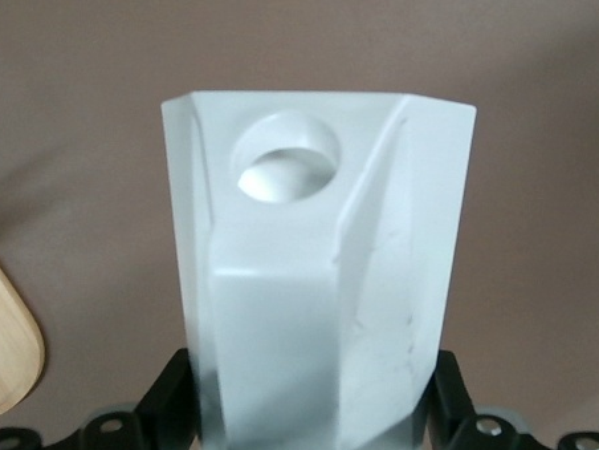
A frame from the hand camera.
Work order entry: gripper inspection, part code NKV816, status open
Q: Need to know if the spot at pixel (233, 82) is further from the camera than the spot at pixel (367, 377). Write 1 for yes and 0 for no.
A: 1
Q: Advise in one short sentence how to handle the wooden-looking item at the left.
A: Bring more of it into view before trying to grasp it, since only its rounded edge is visible.
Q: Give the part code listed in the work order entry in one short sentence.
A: The part code is NKV816.
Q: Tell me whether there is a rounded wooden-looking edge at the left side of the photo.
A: Yes, there is.
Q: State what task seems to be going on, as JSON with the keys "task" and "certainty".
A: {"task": "possibly picking up or moving an object over a brown surface", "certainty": "low"}
